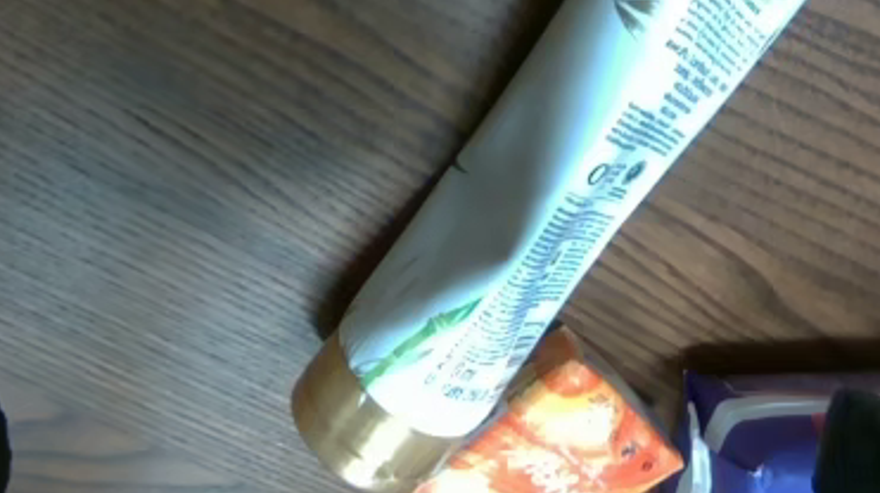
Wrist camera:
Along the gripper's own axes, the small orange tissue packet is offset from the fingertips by 5 cm right, 11 cm down and 10 cm forward.
